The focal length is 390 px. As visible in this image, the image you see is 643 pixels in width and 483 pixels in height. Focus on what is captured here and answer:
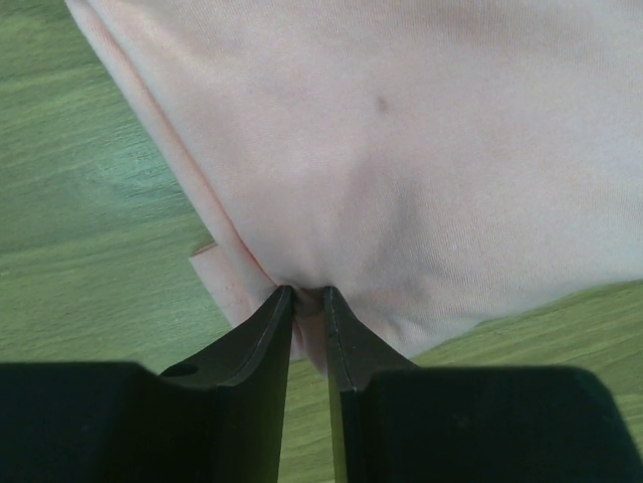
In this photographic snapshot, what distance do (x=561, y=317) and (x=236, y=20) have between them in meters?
0.180

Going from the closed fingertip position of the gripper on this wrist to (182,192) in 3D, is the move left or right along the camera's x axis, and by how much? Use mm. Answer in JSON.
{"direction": "left", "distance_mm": 48}

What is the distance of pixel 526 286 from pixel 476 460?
140 millimetres

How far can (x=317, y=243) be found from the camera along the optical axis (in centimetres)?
14.9

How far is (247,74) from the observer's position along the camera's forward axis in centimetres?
13.5

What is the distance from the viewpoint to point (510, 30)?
135 mm

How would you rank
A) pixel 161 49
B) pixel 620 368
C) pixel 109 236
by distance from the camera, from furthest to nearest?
pixel 620 368, pixel 109 236, pixel 161 49

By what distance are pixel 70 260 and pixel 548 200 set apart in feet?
0.609

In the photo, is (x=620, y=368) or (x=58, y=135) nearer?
(x=58, y=135)

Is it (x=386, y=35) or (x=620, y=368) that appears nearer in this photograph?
(x=386, y=35)

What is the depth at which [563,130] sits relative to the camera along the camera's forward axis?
0.144 m

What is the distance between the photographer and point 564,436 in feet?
0.099

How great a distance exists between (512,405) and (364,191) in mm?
119

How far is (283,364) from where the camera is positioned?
0.377 feet

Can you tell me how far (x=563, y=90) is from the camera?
0.464ft

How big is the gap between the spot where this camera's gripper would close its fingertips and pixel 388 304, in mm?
33

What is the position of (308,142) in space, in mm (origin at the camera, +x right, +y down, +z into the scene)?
(-6, -38, 143)

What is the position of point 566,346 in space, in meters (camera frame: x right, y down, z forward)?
(0.113, 0.047, 0.182)

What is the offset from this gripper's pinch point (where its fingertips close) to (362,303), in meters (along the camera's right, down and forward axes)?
(0.022, 0.004, 0.008)

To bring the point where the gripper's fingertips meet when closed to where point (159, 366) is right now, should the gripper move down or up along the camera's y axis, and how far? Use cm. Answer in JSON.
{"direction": "down", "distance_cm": 3.4}

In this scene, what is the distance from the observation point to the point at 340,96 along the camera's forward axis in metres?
0.140

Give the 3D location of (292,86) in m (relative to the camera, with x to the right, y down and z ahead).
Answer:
(-0.011, -0.056, 0.137)

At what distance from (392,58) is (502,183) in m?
0.061

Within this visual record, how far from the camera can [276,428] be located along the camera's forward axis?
10.2cm

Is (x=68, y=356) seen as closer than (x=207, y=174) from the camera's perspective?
No

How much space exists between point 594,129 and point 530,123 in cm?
2.4

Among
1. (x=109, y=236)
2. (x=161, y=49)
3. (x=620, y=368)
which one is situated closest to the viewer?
(x=161, y=49)
